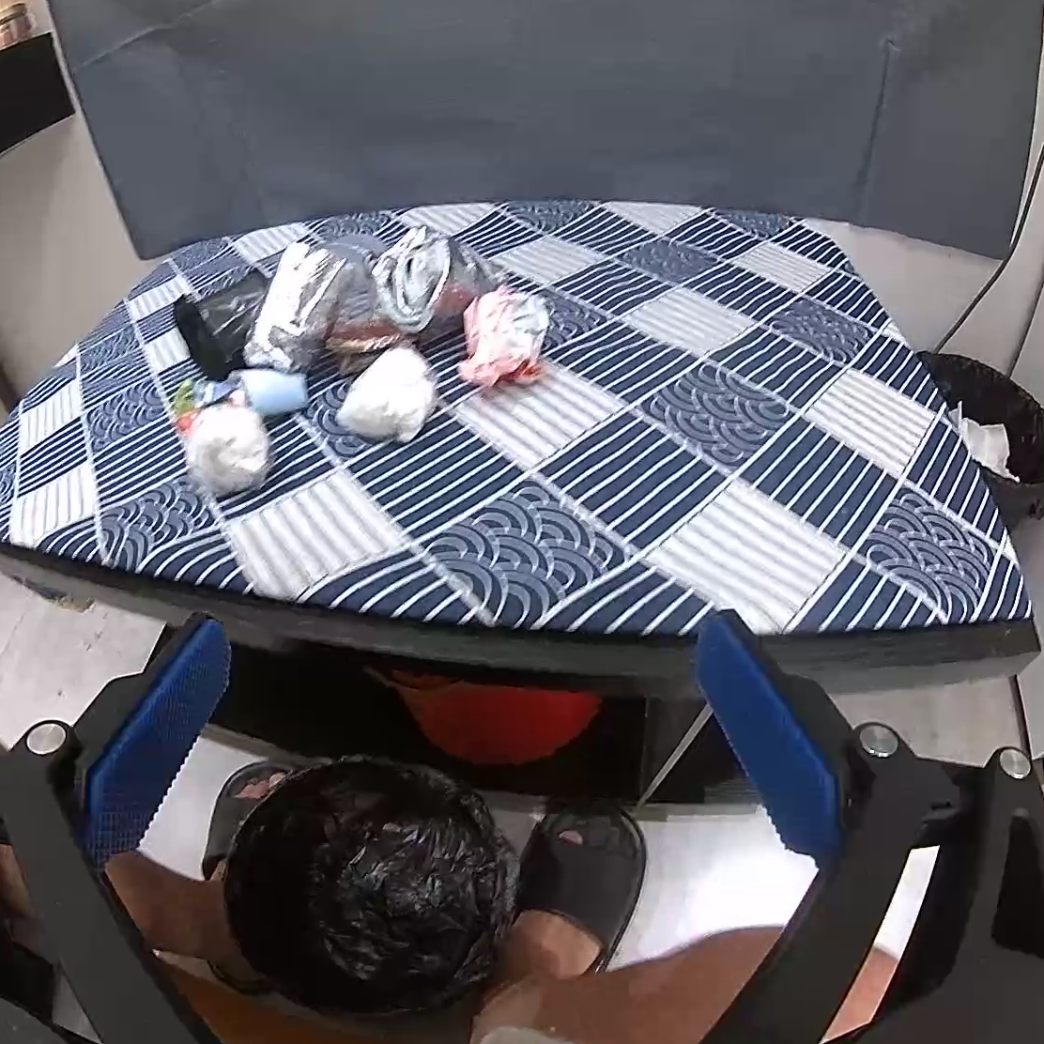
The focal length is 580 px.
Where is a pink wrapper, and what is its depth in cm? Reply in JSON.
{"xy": [504, 334], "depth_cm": 32.8}
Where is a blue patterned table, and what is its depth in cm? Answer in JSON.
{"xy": [745, 496], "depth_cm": 26.5}
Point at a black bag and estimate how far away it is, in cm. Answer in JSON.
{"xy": [371, 881], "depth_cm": 46.4}
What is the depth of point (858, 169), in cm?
43.1
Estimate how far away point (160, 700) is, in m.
0.081
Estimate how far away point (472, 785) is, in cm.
50.5
